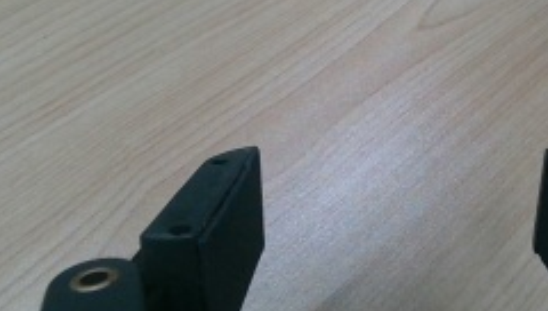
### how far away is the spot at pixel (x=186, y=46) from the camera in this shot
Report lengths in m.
0.182 meters or so.

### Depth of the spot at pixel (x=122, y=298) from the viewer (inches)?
Maybe 2.5 inches.

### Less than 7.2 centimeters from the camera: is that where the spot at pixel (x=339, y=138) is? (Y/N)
N.

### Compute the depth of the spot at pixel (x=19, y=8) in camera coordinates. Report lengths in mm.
That's 206 millimeters.

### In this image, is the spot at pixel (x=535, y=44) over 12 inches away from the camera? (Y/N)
N.

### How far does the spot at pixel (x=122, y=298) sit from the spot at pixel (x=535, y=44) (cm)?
About 15.7 centimeters.

